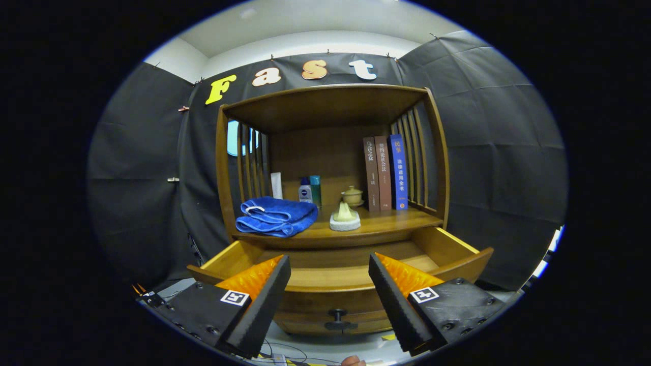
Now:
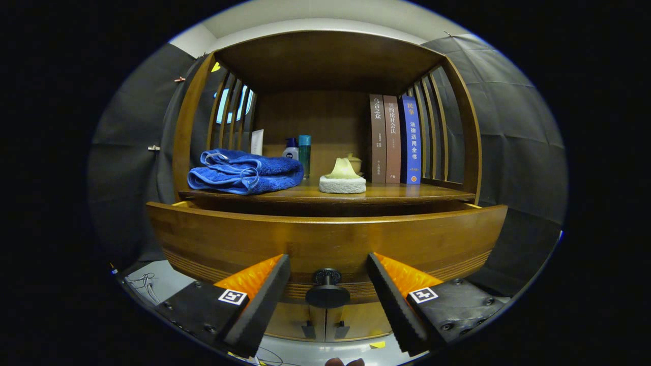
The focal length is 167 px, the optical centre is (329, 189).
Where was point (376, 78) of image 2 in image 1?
[367, 116]
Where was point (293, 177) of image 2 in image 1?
[311, 216]
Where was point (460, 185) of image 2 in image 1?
[435, 212]
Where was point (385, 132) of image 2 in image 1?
[377, 171]
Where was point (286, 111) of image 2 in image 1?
[295, 150]
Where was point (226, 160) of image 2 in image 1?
[263, 211]
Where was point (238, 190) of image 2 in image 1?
[279, 234]
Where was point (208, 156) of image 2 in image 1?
[249, 209]
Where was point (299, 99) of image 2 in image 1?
[305, 139]
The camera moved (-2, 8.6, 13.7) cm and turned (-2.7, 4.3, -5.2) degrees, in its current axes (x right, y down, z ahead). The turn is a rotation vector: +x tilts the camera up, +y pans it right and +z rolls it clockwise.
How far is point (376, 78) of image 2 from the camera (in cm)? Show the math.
Same point in image 1: (367, 116)
Lens distortion: too large to triangulate
Depth ≈ 39.3 cm
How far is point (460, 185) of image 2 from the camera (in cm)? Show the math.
Same point in image 1: (435, 212)
Lens distortion: too large to triangulate
Depth ≈ 25.8 cm
